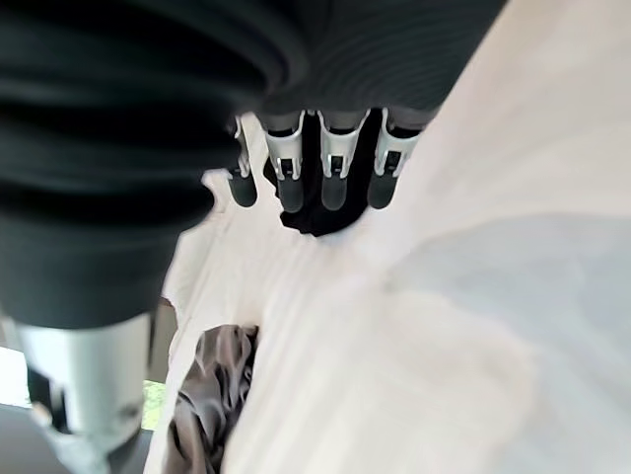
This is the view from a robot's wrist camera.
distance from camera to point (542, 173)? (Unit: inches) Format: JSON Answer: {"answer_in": 4}
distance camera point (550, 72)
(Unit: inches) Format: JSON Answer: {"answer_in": 5}
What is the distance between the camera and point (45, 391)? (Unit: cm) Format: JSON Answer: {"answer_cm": 8}
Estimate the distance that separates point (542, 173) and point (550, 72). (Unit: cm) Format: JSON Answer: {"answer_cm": 4}
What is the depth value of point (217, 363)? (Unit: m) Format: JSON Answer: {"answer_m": 0.37}
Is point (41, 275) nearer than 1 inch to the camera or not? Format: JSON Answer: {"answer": false}
